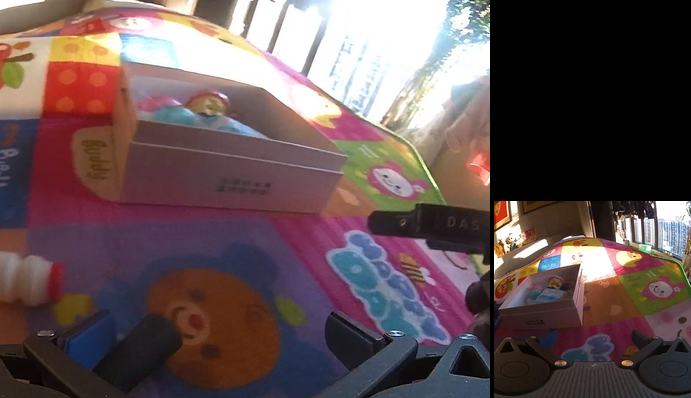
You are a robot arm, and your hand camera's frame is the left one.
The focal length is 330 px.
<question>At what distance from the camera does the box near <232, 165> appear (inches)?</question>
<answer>About 9.9 inches.</answer>
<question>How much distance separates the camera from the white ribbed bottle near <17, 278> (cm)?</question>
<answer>About 13.1 centimeters.</answer>
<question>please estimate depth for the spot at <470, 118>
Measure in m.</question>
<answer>About 0.747 meters.</answer>
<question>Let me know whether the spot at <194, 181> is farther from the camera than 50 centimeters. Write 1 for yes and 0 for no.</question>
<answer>0</answer>
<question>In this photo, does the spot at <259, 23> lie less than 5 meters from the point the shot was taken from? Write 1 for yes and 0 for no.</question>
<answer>1</answer>
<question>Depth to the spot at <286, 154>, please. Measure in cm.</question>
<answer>About 26.9 centimeters.</answer>
